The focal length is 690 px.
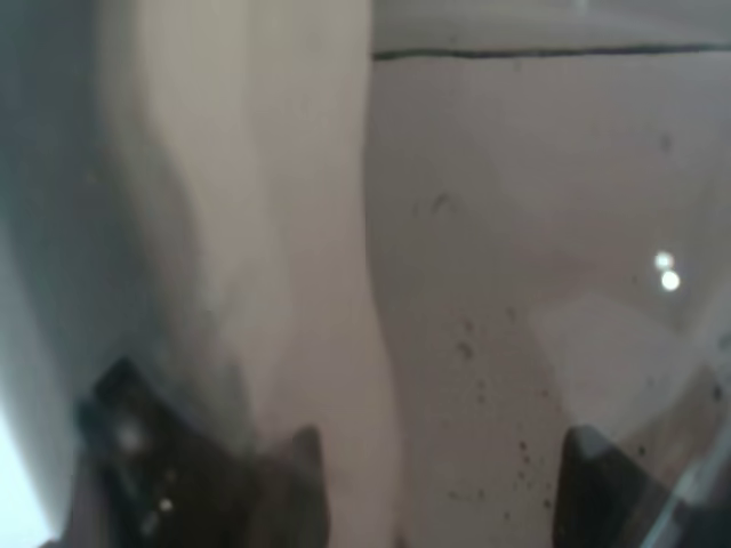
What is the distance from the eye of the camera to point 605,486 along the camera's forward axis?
97 millimetres

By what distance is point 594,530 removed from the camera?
0.101 meters

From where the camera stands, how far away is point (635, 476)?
0.100 meters

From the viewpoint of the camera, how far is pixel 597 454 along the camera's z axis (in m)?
0.105

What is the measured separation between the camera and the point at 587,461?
0.103m

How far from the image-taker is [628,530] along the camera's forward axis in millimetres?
91
